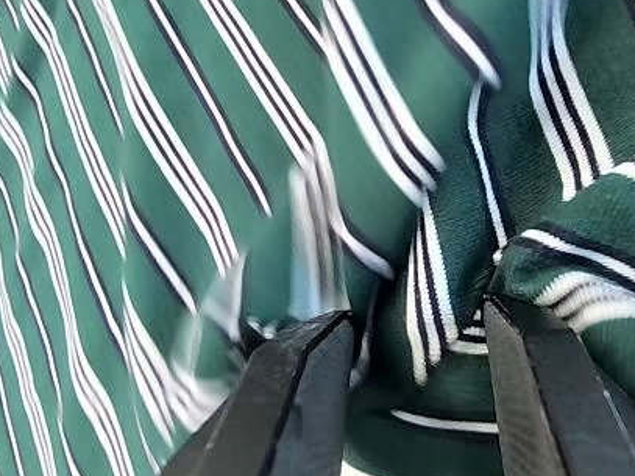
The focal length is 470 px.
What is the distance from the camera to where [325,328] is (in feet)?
0.263

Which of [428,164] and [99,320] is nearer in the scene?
[428,164]

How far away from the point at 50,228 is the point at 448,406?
0.170m

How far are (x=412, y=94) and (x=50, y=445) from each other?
163 mm

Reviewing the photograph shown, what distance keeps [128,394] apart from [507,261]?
4.39 inches

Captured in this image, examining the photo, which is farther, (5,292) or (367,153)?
(5,292)

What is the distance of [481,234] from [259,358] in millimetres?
49

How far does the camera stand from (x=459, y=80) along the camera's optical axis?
0.312 feet

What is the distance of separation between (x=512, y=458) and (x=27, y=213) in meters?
0.204

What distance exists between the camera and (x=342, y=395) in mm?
81

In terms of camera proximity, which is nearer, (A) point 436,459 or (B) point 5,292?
(A) point 436,459

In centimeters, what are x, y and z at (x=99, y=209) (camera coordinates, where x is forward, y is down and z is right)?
(19.5, -0.9, -8.0)

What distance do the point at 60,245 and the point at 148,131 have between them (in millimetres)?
71

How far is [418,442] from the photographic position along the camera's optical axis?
0.088 m

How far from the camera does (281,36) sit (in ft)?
0.398

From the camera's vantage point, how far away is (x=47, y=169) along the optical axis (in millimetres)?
216

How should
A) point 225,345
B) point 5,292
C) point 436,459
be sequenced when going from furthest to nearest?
point 5,292
point 225,345
point 436,459

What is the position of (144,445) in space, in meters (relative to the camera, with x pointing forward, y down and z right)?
(0.128, 0.055, -0.046)

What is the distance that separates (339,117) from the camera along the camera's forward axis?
4.49 inches

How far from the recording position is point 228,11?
14.7cm

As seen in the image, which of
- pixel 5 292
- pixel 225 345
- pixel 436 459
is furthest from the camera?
pixel 5 292

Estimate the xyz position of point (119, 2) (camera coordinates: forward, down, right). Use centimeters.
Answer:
(18.5, -8.0, -6.6)

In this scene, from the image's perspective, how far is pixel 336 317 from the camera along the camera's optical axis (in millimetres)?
86
